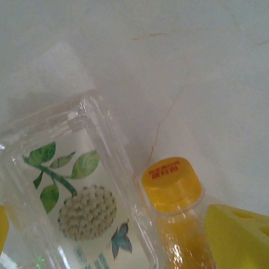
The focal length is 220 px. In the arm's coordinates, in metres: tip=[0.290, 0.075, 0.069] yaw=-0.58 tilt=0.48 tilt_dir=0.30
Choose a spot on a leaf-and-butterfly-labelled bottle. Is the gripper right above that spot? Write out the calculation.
Leaf-and-butterfly-labelled bottle: at (79, 207)
Where the gripper would land: (105, 216)
Offset right in the image ≈ -0.012 m
Offset up in the image ≈ 0.008 m
Image right, in the arm's axes = (cos(yaw), sin(yaw)) = (cos(-0.58), sin(-0.58)) = (0.836, -0.548)
Image up, in the arm's axes = (-sin(yaw), cos(yaw)) = (0.548, 0.836)
Move = offset right × image right + offset up × image up = -0.012 × (0.836, -0.548) + 0.008 × (0.548, 0.836) = (-0.006, 0.013) m
New position = tip + move = (0.290, 0.075) + (-0.006, 0.013) = (0.284, 0.088) m
Length of the move = √((-0.006)² + 0.013²) = 0.014 m
Lined up (within 0.02 m)? 0.014 < 0.02, so yes
